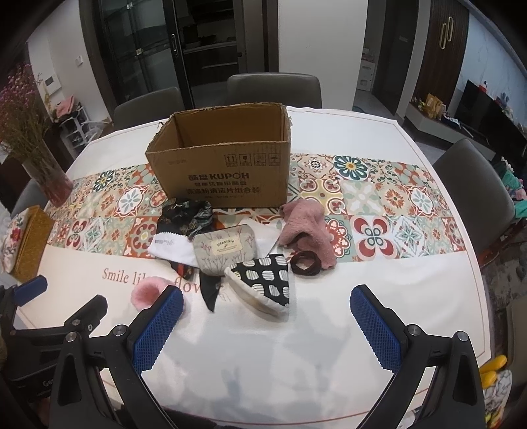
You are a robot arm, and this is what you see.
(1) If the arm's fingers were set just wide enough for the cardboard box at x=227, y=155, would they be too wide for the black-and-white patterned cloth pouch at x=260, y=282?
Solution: yes
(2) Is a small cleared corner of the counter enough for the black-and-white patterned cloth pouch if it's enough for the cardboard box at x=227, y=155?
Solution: yes
